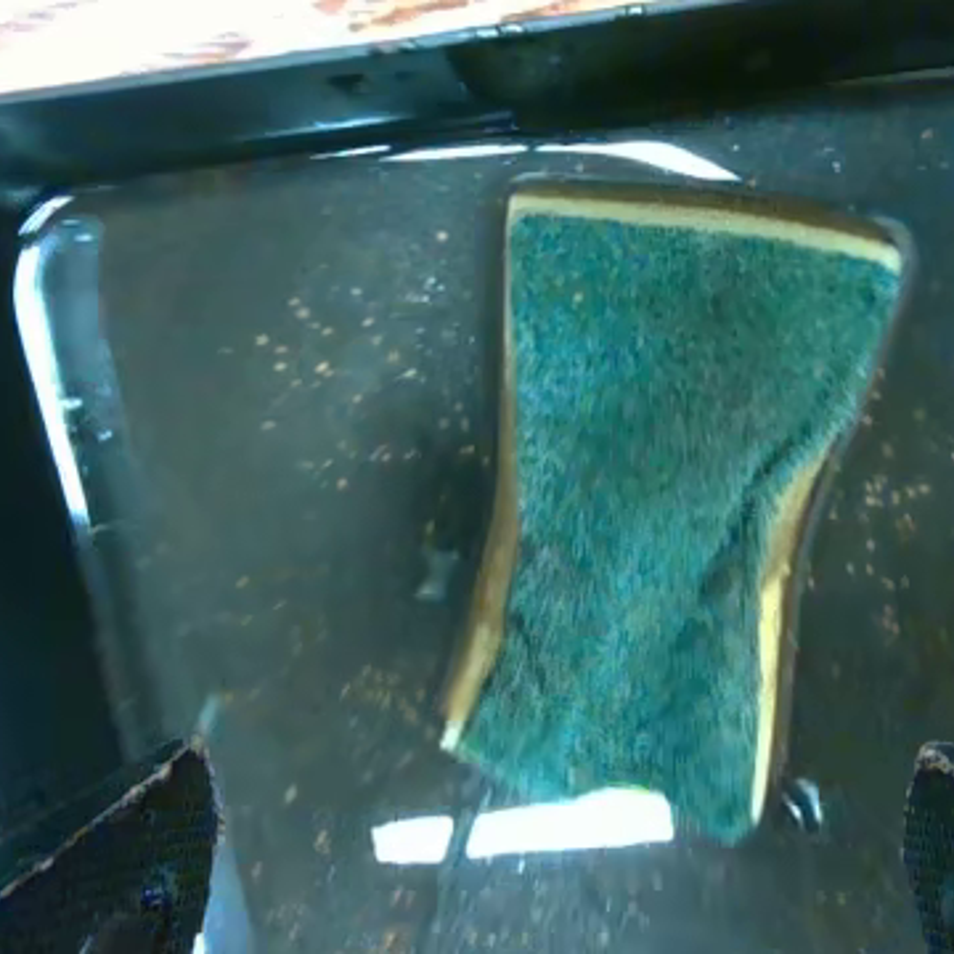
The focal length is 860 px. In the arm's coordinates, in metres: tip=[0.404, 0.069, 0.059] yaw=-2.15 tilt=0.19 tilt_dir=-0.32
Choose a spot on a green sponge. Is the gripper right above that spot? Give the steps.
Green sponge: at (674, 504)
Going straight down, the gripper lands at: (570, 641)
Gap right in the image ≈ 0.015 m
Gap up in the image ≈ 0.022 m
Image right, in the arm's axes = (cos(yaw), sin(yaw)) = (cos(-2.15), sin(-2.15)) = (-0.547, -0.837)
Image up, in the arm's axes = (-sin(yaw), cos(yaw)) = (0.837, -0.547)
Move = gap right × image right + gap up × image up = 0.015 × (-0.547, -0.837) + 0.022 × (0.837, -0.547) = (0.010, -0.025) m
Goal = tip + move = (0.404, 0.069) + (0.010, -0.025) = (0.414, 0.044) m
Distance to move = √(0.010² + (-0.025)²) = 0.027 m
Lined up (within 0.02 m)? 0.027 ≥ 0.02, so no
